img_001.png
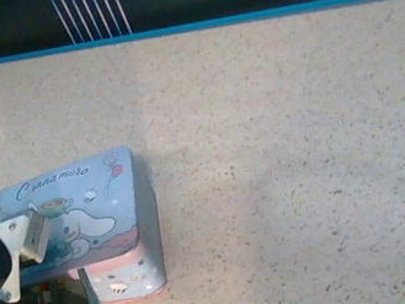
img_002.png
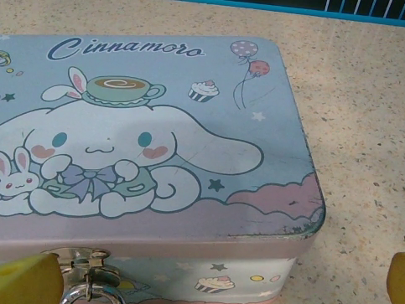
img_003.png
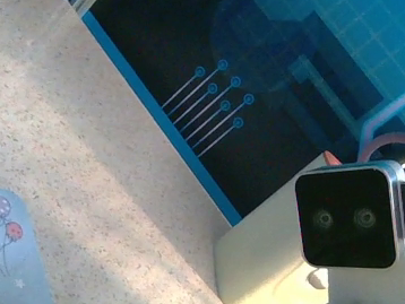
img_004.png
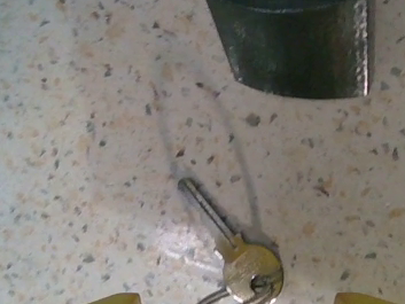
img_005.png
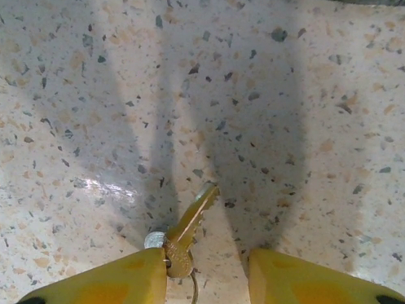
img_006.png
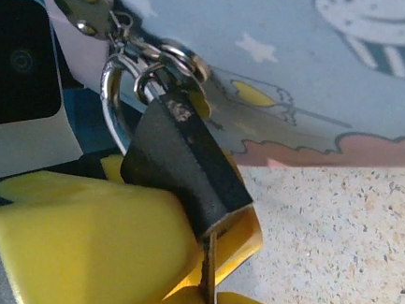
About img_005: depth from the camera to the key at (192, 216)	3.6 inches
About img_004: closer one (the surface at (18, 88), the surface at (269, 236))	the surface at (269, 236)
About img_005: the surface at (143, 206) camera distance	3.7 inches
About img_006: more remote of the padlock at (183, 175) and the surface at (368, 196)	the surface at (368, 196)
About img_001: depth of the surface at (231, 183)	19.4 inches
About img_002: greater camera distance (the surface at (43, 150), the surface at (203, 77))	the surface at (203, 77)
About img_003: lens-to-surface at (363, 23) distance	25.6 inches
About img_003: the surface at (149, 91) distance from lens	32.1 inches
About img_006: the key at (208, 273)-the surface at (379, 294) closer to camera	the key at (208, 273)
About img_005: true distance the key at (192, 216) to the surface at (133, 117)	1.3 inches
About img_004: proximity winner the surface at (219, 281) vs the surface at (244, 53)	the surface at (244, 53)
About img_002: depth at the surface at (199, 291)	5.8 inches
